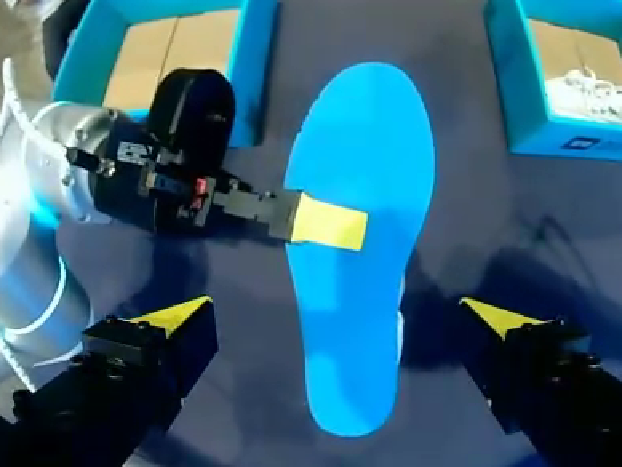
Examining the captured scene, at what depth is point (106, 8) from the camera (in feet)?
1.58

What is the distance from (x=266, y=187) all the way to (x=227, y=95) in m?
0.29

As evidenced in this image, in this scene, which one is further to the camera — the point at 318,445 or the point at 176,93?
the point at 318,445

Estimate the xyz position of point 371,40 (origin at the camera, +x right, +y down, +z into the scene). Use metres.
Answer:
(0.102, -0.329, 0.504)

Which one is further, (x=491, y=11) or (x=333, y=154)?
(x=491, y=11)

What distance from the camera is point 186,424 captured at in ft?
1.64

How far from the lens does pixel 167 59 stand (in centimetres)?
54.8

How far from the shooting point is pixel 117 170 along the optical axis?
7.39 inches

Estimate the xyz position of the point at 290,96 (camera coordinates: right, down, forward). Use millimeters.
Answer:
(-36, -220, 515)

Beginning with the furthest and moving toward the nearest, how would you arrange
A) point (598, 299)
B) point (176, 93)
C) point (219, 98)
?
point (598, 299)
point (219, 98)
point (176, 93)

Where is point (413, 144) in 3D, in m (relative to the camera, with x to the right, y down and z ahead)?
(0.061, -0.052, 0.189)

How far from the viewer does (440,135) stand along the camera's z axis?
47.8cm

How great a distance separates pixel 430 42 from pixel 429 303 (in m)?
0.44

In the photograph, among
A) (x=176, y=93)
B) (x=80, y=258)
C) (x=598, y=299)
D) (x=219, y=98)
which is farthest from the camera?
(x=80, y=258)

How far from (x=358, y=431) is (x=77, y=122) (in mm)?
294

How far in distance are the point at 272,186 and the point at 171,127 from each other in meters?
0.33

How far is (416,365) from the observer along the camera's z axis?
0.46 metres

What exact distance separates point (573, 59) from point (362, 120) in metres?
0.59

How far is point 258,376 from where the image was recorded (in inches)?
19.26

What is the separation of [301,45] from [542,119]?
41.1cm

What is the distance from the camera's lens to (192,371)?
9.3cm

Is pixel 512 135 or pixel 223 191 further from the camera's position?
pixel 512 135

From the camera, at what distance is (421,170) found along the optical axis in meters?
0.19
